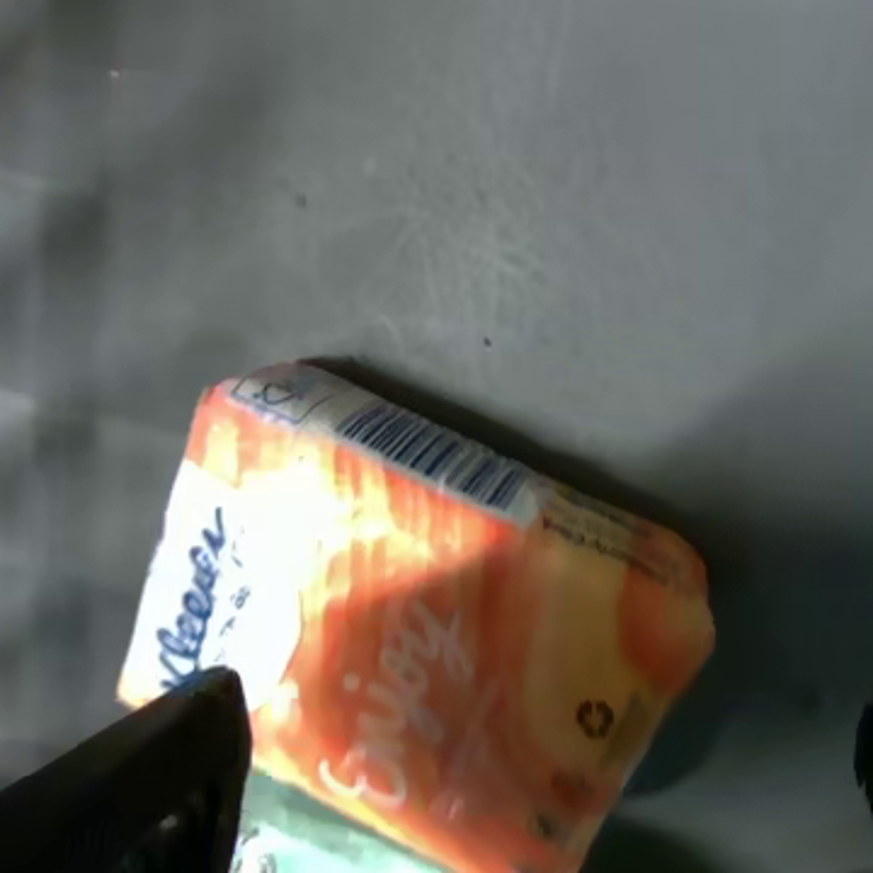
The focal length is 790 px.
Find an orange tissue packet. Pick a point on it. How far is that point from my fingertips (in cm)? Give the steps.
Where the fingertips would meet: pixel (540, 716), depth ≈ 9.5 cm
Orange tissue packet: pixel (423, 636), depth ≈ 10.5 cm
Forward = object depth - fingertip depth = 10.5 - 9.5 = 1.0 cm
Right of the fingertips ≈ -1.6 cm
Down from the fingertips ≈ -0.7 cm
Total distance = √(forward² + right² + down²) = √(1.0² + (-1.6)² + (-0.7)²) = 2.0 cm
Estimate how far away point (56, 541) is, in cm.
14.3
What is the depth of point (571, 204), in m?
0.113
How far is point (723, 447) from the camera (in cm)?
11.6
